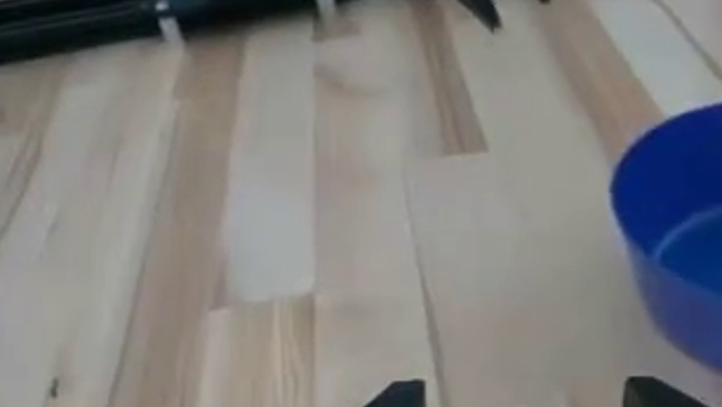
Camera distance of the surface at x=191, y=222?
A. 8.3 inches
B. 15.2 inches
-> B.
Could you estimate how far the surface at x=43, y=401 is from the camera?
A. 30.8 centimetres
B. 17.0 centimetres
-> A.
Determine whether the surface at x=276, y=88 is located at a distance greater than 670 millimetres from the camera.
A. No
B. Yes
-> A.
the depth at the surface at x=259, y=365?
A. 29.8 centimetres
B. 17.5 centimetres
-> A.
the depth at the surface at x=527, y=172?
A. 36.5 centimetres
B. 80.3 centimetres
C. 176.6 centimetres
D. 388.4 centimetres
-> A.
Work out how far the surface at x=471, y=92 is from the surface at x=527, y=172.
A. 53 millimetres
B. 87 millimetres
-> B.
